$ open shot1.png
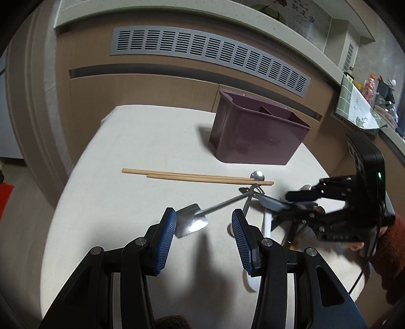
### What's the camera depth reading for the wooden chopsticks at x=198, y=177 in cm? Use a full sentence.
In this image, the depth of the wooden chopsticks at x=198, y=177 is roughly 22.6 cm.

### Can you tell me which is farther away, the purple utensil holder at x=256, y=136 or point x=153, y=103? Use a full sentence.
Of the purple utensil holder at x=256, y=136 and point x=153, y=103, the one farther from the camera is point x=153, y=103.

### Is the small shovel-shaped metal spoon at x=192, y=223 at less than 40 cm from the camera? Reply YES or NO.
YES

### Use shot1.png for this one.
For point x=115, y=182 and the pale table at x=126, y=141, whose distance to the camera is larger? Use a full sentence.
Between point x=115, y=182 and the pale table at x=126, y=141, the more distant from the lens is the pale table at x=126, y=141.

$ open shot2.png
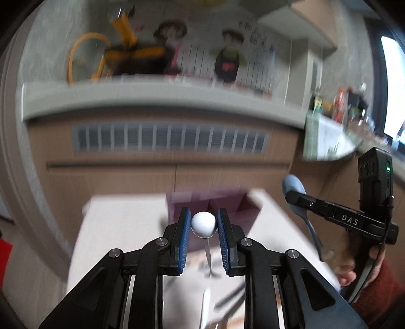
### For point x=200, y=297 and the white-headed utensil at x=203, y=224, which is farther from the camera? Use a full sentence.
Between point x=200, y=297 and the white-headed utensil at x=203, y=224, the more distant from the lens is point x=200, y=297.

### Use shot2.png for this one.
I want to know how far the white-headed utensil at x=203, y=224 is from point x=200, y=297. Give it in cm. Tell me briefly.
Straight-line distance, the white-headed utensil at x=203, y=224 to point x=200, y=297: 20.9 cm.

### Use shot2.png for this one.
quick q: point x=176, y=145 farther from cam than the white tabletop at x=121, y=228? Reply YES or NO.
YES

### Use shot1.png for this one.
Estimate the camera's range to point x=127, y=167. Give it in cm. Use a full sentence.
Relative to the camera, point x=127, y=167 sits at a depth of 20.9 cm.

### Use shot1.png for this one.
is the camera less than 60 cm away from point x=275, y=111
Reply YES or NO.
YES

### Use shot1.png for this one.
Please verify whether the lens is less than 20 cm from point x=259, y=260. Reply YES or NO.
YES

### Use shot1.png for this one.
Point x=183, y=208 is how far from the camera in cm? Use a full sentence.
The camera is separated from point x=183, y=208 by 18.3 cm.

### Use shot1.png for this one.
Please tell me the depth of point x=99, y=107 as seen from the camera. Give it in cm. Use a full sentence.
The range from the camera to point x=99, y=107 is 34.5 cm.

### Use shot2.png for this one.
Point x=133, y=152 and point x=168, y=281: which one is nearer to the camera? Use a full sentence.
Checking point x=133, y=152 against point x=168, y=281, the one with less depth is point x=168, y=281.

